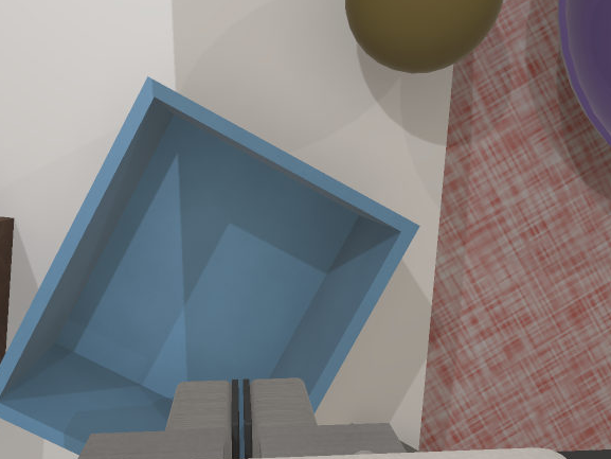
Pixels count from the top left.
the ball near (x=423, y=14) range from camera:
21.7 cm
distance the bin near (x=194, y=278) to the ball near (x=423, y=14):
15.9 cm
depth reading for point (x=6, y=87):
25.5 cm
